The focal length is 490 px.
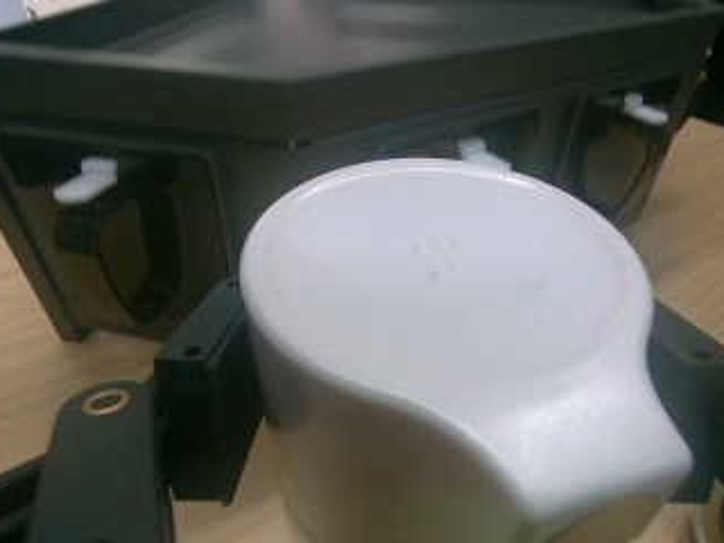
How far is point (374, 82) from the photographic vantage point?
0.504 feet

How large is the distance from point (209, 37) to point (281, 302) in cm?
24.3

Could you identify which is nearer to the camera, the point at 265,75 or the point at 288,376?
the point at 288,376

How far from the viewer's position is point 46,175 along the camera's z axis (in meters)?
0.18

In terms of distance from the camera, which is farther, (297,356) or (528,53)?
(528,53)

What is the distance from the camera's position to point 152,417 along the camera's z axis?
0.07 m

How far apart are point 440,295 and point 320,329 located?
0.02 metres

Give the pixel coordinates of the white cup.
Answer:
[444, 329]

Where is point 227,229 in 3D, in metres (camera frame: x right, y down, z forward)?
(-0.047, -0.015, 0.173)

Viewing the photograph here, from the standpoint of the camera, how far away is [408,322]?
64mm

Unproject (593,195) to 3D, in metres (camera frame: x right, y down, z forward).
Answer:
(0.126, -0.041, 0.262)

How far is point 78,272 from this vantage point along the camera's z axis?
166 mm

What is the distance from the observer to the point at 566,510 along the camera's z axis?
0.05 metres

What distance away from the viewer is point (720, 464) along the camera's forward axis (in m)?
0.07

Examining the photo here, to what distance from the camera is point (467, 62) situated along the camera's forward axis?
0.554 feet

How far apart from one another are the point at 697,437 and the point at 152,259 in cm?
17.3

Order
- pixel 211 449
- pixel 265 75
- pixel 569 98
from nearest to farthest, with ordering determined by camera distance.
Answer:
pixel 211 449, pixel 265 75, pixel 569 98
